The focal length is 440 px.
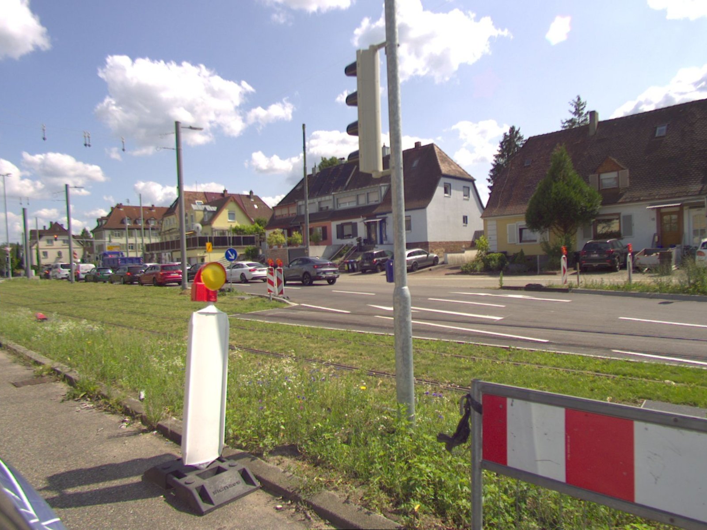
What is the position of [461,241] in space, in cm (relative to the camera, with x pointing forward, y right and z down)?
(3868, 959, -204)

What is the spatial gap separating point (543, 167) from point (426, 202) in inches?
354

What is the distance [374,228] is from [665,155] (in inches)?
854

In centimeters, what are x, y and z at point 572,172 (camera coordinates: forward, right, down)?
(2581, 1303, -533)

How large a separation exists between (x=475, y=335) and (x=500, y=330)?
0.75m

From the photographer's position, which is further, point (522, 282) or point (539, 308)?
point (522, 282)

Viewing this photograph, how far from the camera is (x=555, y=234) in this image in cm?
2812

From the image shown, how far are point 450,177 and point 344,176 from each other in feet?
42.5

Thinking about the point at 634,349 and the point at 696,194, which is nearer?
the point at 634,349

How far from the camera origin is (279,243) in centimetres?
4117

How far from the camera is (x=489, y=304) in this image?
40.6 ft

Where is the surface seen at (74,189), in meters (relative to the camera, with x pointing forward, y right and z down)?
(40.27, -25.08, -6.62)

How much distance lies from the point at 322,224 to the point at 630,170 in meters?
26.7

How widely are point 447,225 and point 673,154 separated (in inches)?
642

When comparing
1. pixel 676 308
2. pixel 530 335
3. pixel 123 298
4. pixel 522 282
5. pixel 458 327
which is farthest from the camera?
pixel 123 298

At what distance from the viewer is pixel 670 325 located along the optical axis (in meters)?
8.34

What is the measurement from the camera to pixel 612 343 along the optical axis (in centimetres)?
730

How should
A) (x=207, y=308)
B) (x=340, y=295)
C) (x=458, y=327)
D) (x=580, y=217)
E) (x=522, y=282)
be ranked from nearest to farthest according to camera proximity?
(x=458, y=327), (x=207, y=308), (x=340, y=295), (x=522, y=282), (x=580, y=217)

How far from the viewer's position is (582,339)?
7.65m

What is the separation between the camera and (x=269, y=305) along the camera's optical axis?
15773mm

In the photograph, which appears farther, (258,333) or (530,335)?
(258,333)

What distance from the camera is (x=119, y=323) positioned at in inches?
508

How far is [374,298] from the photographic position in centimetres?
1589
